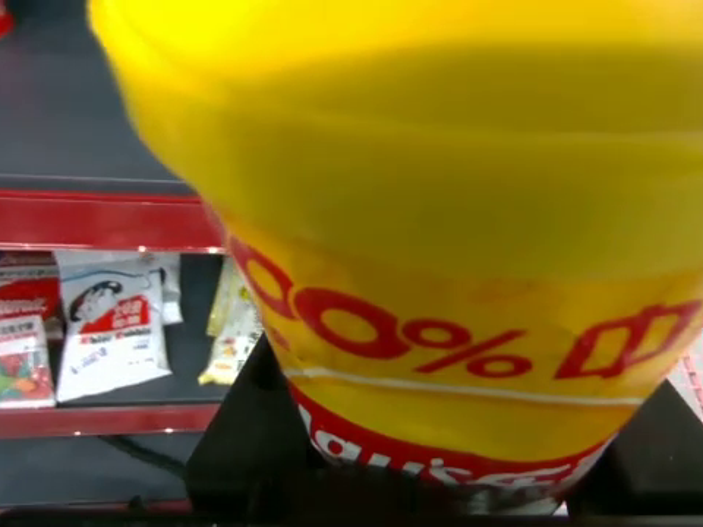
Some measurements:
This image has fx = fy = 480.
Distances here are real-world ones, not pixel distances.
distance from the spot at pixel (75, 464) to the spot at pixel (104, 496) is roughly 89 mm
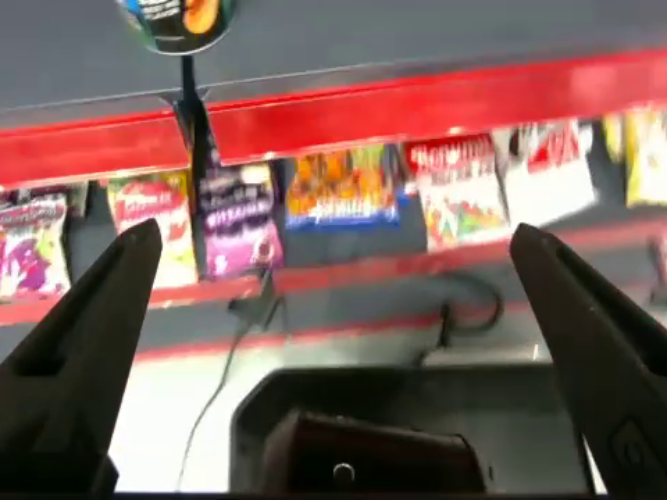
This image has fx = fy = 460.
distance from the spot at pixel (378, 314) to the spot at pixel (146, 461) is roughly 617 mm
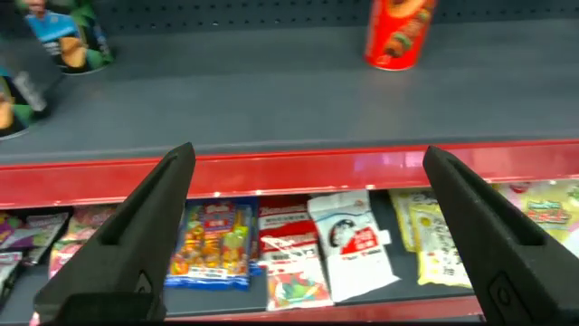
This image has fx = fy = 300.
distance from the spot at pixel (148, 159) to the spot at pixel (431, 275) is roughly 571 mm
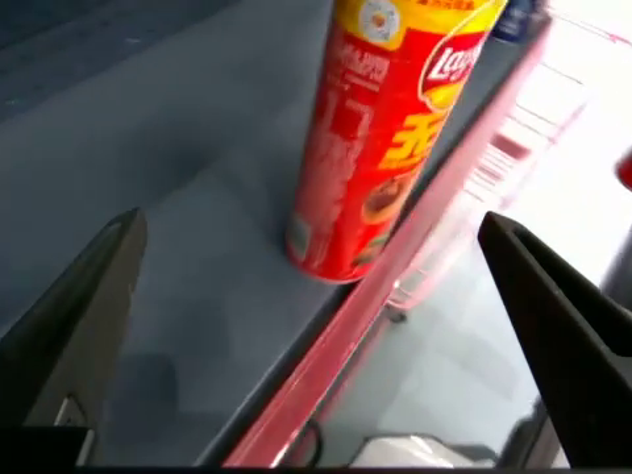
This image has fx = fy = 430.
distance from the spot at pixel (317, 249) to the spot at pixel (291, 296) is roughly 39 mm
